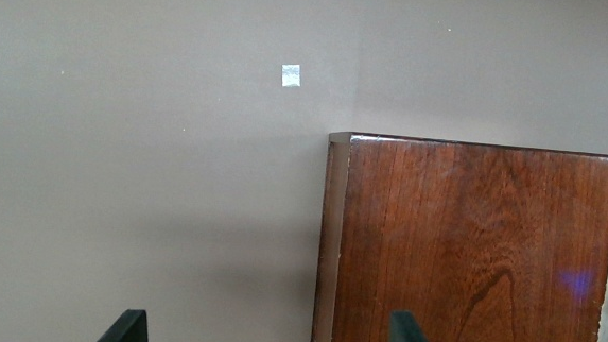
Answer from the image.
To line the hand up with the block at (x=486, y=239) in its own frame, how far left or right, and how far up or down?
0.187 m to the right; 0.021 m down.
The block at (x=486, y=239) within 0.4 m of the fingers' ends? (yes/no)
Yes.
